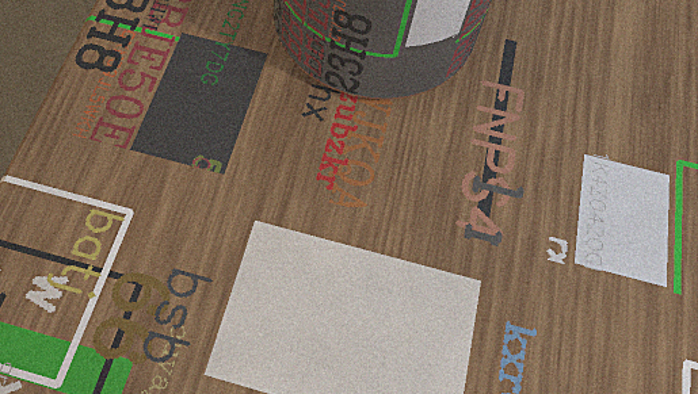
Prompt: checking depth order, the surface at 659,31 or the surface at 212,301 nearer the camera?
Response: surface at 212,301

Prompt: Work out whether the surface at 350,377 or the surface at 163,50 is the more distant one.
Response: surface at 163,50

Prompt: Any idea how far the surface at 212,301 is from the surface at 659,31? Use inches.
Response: 7.6

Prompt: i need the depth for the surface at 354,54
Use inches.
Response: 10.1

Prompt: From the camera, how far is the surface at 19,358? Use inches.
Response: 8.9

